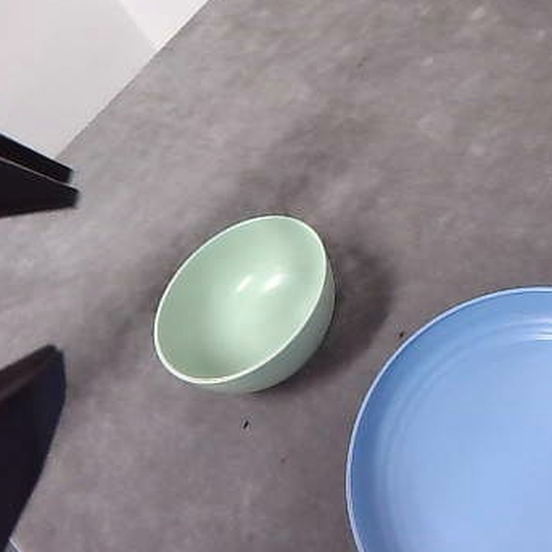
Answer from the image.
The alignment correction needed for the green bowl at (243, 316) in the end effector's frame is 7 cm left and 22 cm down.
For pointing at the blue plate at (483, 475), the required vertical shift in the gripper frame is down.
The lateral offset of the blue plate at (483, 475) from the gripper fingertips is 8 cm right.
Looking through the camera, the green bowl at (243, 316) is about 55 cm away.
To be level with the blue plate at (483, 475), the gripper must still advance 21 cm.
